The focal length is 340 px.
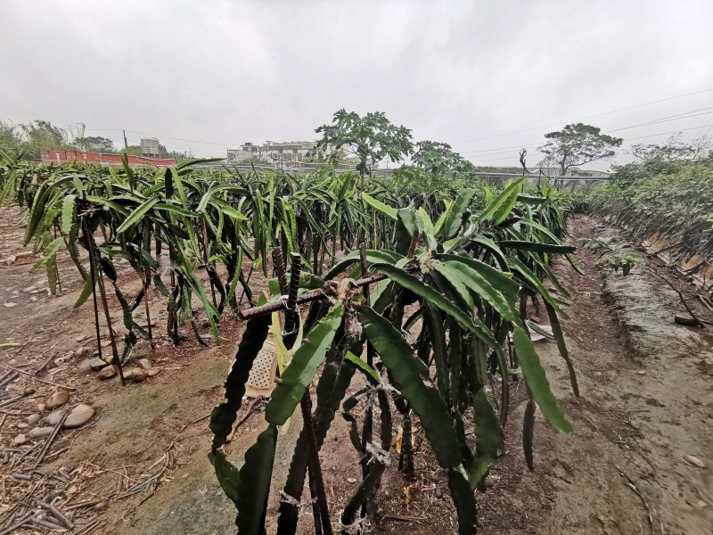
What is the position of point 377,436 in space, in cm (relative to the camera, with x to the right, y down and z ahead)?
(9, 70, 140)

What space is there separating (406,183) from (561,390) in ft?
7.91

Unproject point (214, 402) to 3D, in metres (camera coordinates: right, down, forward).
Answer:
(-0.68, 0.65, 1.62)

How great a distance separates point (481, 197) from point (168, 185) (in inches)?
124

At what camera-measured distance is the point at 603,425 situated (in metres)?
1.60

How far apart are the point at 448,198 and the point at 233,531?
12.2 feet

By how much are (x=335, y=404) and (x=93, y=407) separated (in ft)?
5.17

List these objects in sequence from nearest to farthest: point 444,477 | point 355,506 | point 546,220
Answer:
point 355,506, point 444,477, point 546,220

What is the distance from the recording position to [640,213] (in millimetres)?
5762

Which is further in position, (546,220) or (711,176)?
(711,176)

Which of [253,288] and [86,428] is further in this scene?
[253,288]

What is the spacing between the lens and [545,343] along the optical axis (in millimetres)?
2309

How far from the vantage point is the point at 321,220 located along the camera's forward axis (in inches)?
112

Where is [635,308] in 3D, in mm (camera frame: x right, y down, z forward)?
(2330, 347, 2840)

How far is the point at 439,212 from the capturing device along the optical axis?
13.6 feet

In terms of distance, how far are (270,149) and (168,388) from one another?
45.7 ft

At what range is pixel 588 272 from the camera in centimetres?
451

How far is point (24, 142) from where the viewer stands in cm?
1028

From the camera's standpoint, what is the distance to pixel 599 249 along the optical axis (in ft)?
11.2

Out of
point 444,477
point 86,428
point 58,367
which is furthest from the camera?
point 58,367

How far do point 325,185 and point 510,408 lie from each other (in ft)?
7.12

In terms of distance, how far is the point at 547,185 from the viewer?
3.58 meters

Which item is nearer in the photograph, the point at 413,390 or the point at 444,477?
the point at 413,390
